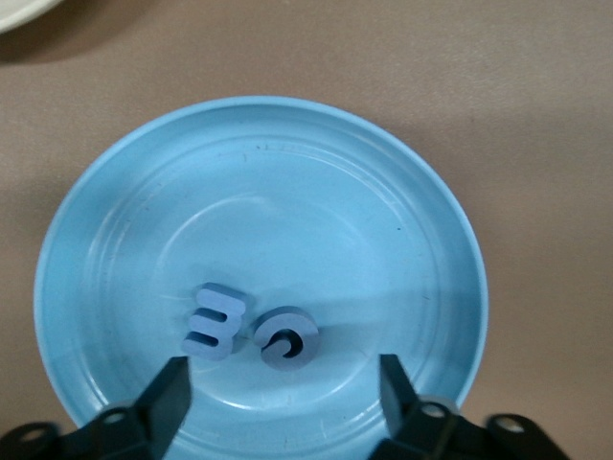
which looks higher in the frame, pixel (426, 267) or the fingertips Pixel (426, 267)
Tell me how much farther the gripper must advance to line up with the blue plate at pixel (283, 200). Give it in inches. 0.6 in
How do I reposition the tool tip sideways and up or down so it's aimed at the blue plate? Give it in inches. Left: 0.0 in; up: 2.9 in
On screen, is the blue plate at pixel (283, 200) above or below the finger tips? Above
